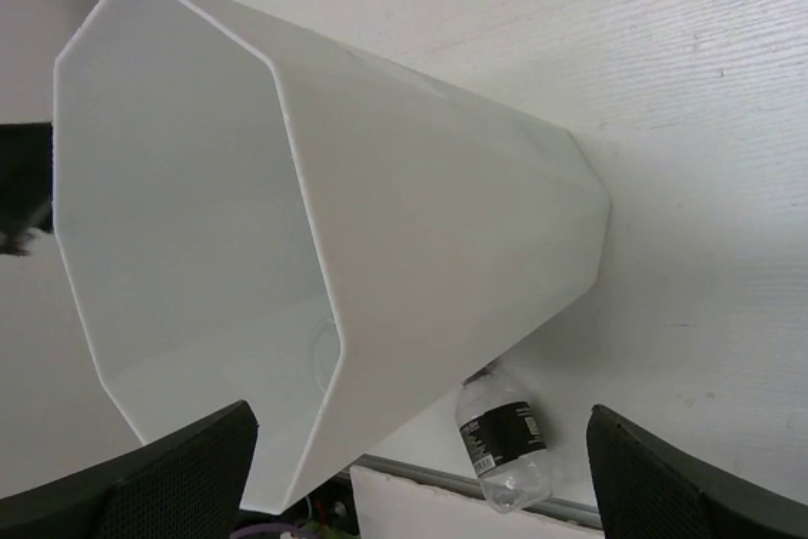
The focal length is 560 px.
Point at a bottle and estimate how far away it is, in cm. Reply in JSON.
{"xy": [498, 428], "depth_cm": 43.8}
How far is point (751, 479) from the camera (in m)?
0.381
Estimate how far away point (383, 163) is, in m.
0.193
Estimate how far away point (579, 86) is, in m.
0.390
